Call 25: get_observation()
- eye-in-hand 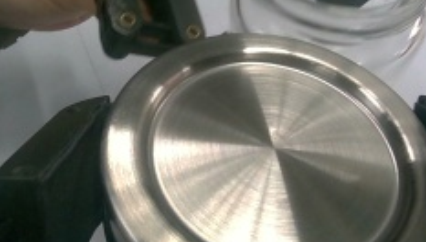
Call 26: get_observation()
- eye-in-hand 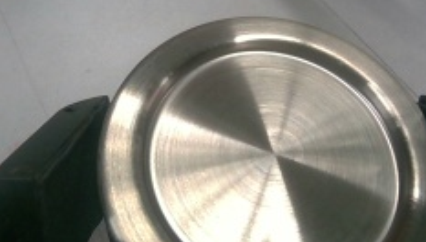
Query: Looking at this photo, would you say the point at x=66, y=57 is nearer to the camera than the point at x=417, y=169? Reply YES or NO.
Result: NO
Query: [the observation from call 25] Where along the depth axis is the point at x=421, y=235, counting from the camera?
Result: Looks like 0.072 meters.
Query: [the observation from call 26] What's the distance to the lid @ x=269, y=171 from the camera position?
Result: Around 0.073 meters.
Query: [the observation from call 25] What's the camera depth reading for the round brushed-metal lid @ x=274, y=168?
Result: I'd estimate 0.078 meters.
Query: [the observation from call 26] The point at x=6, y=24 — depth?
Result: About 0.128 meters.
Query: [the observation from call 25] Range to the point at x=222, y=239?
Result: The depth is 0.069 meters.
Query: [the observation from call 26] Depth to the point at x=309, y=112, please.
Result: The depth is 0.078 meters.
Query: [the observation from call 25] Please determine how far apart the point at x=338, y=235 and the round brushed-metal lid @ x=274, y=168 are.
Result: About 0.017 meters, straight-line.
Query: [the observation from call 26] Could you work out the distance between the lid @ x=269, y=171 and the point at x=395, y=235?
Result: It's about 0.024 meters.
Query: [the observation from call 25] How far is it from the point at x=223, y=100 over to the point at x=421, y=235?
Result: approx 0.046 meters
